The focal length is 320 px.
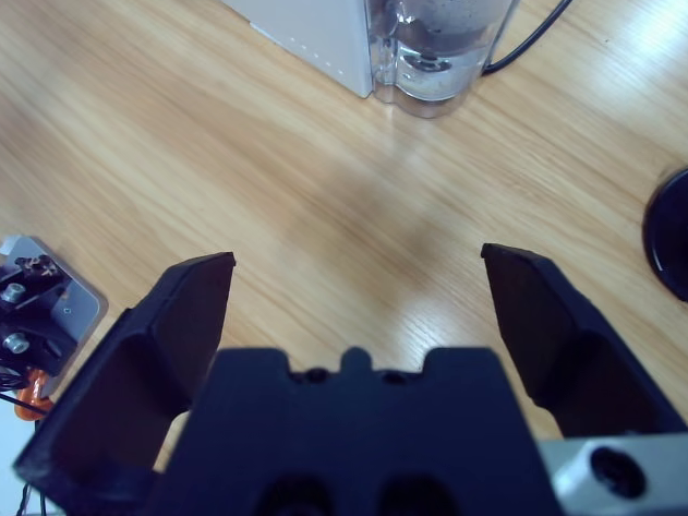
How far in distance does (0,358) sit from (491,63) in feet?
1.51

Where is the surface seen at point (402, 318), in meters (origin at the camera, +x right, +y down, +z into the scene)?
(0.047, 0.048, 0.255)

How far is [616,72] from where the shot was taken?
0.810 ft

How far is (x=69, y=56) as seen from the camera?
0.32m

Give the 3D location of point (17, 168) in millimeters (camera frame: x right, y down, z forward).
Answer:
(-315, -87, 316)

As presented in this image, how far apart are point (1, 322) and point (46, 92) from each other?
22.1cm

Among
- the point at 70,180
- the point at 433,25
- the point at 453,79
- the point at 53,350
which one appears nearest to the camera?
the point at 433,25

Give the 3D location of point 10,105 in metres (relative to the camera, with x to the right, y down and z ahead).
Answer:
(-0.333, -0.153, 0.323)

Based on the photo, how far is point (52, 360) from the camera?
0.28 m

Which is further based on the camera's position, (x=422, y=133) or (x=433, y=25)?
(x=422, y=133)

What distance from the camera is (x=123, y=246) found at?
0.961ft

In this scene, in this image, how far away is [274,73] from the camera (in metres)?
0.29

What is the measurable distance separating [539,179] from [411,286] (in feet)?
0.42

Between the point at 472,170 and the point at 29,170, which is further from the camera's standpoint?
the point at 29,170

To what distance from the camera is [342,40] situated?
8.50 inches

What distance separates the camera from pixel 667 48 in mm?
242

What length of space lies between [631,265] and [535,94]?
5.96 inches

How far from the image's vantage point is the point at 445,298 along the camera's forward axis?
252 millimetres

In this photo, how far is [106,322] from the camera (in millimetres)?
289

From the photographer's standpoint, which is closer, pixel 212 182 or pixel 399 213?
pixel 399 213

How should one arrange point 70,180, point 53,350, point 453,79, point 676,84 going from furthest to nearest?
point 70,180 → point 53,350 → point 676,84 → point 453,79

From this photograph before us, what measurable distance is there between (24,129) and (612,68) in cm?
52.7

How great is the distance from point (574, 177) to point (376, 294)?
17.7cm
